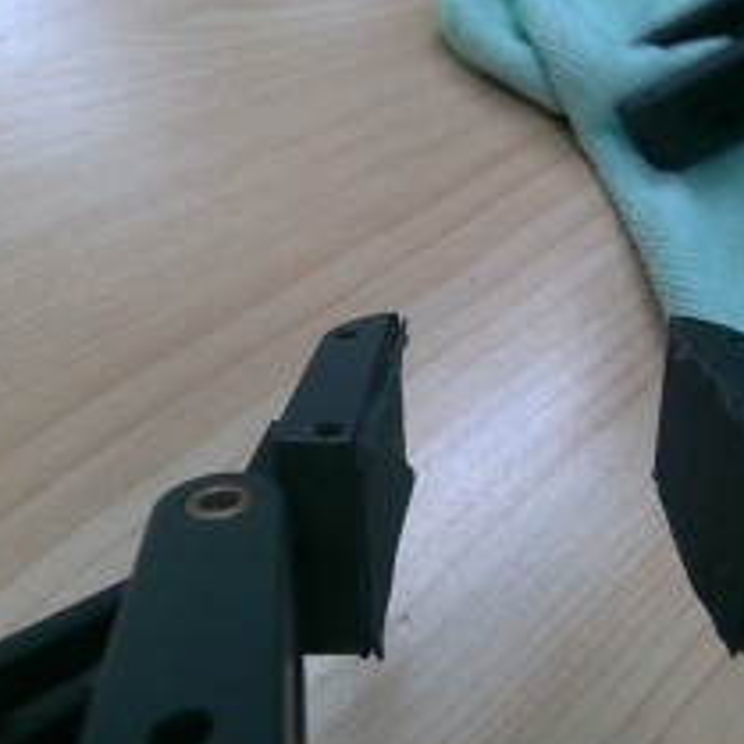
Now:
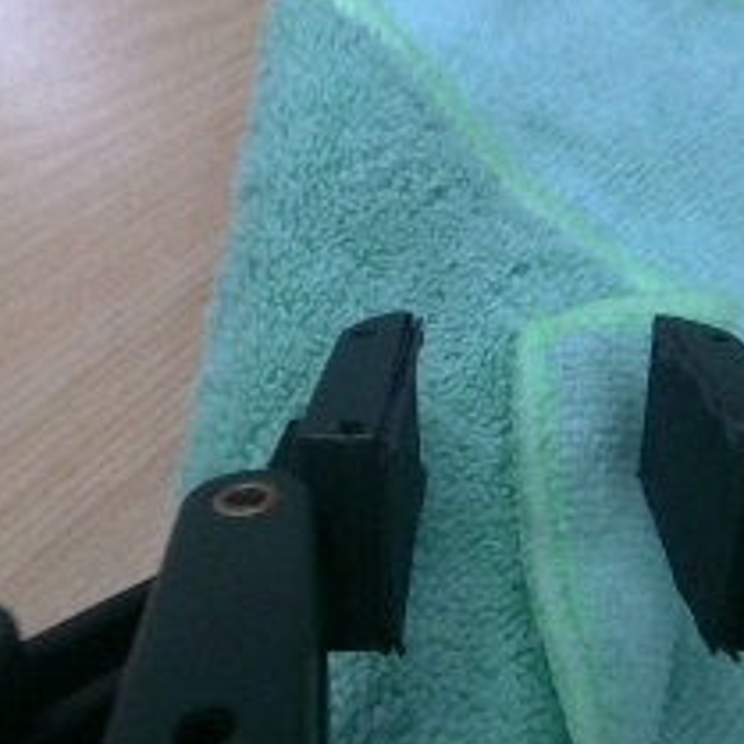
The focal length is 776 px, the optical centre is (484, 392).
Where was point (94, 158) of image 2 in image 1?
[383, 4]
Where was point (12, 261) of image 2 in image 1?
[336, 41]
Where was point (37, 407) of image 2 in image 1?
[357, 108]
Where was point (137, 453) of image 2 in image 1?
[418, 139]
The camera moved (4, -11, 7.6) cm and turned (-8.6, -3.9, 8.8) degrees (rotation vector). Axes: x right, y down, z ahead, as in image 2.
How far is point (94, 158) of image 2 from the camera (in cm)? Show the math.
Match in image 1: (383, 4)
Lens distortion: small
With the camera's turn undone = (383, 4) rotated by (8.6, 3.9, -8.8) degrees = (357, -131)
Disparity in y = -131 - 158 = -289 px
Pixels from centre = -131 - 392 = -523 px
Depth = (focal length * move down - pixels from centre * move ahead) / disparity = (776 * (-11) - (-523) * 7.6) / (-289) = (-8536 - (-3974.8)) / (-289) = -4561.2 / (-289) = 15.8 cm
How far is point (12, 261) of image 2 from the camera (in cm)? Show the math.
Match in image 1: (336, 41)
Lens distortion: small
With the camera's turn undone = (336, 41) rotated by (8.6, 3.9, -8.8) degrees = (316, -79)
Disparity in y = -79 - 261 = -340 px
Pixels from centre = -79 - 392 = -471 px
Depth = (focal length * move down - pixels from centre * move ahead) / disparity = (776 * (-11) - (-471) * 7.6) / (-340) = (-8536 - (-3579.6)) / (-340) = -4956.4 / (-340) = 14.6 cm
